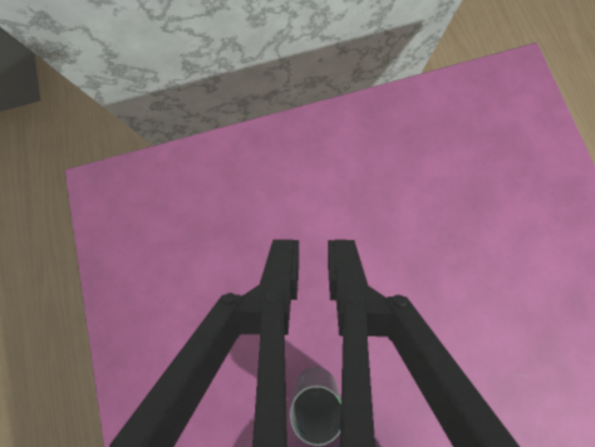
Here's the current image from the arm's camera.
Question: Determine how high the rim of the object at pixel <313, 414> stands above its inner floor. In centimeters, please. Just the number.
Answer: 6.8

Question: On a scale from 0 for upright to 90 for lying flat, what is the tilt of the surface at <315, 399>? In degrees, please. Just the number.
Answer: 90

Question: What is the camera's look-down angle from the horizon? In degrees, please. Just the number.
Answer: 82

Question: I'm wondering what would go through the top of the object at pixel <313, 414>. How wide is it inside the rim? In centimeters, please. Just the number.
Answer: 4.8

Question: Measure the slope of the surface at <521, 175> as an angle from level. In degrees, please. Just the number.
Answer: 0

